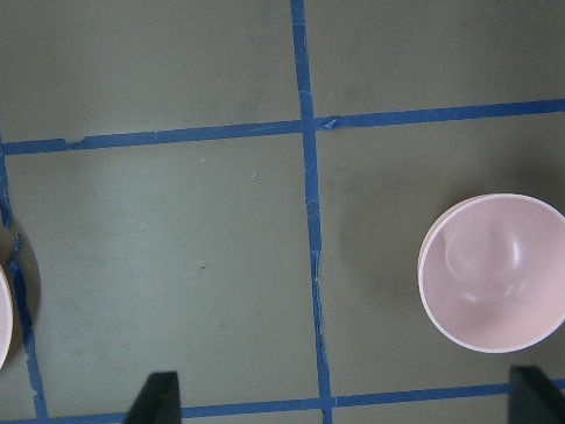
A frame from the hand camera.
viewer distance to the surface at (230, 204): 429mm
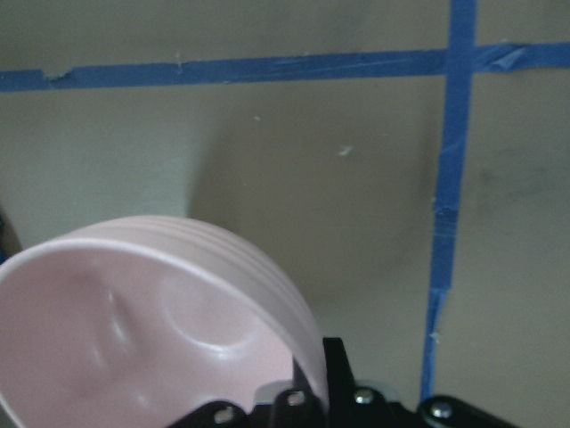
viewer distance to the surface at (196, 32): 177mm
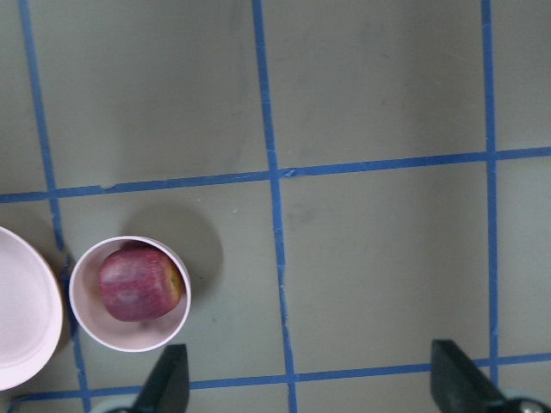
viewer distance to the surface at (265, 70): 417mm
